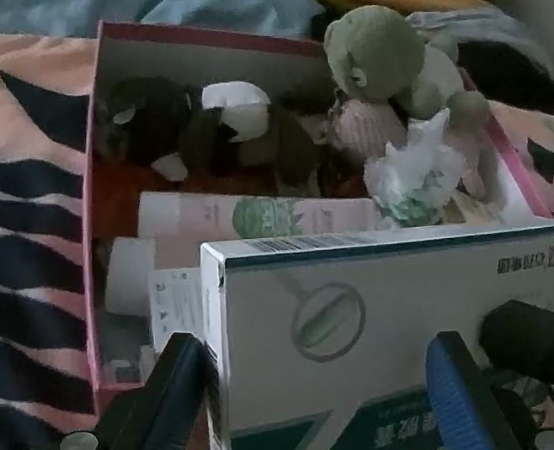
Input: what is distance of the point at x=454, y=367 to the camera
Output: Measured from the camera, the point at x=454, y=367 is 9.6 centimetres away.
Input: Estimate the distance between the camera and the point at x=189, y=39.
Output: The camera depth at the point at x=189, y=39 is 32.4 centimetres.
Input: What's the camera's distance to the point at x=279, y=101?
Output: From the lens, the point at x=279, y=101 is about 32.9 centimetres away.
Input: Where along the depth axis is the point at x=174, y=432, counting from the camera?
Output: The distance from the camera to the point at x=174, y=432 is 9.1 centimetres.
Input: What is the depth value of the point at x=112, y=277?
Output: In camera coordinates, the point at x=112, y=277 has a depth of 24.3 centimetres.
Input: I want to know how far the point at x=544, y=247 is from the camera.
Output: Along the camera's viewing axis, the point at x=544, y=247 is 12.5 centimetres out.
Input: Depth of the point at x=536, y=353 from the viewer?
Output: The camera is separated from the point at x=536, y=353 by 11.0 centimetres.
